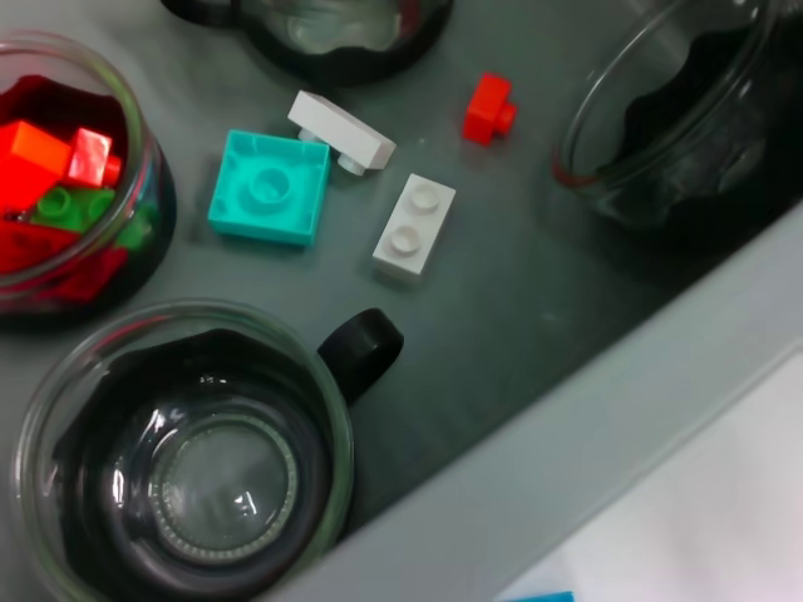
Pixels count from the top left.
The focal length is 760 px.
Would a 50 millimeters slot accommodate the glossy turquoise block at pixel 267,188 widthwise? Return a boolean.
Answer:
true
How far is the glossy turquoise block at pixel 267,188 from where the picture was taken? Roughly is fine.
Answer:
Somewhere near 24 centimeters.
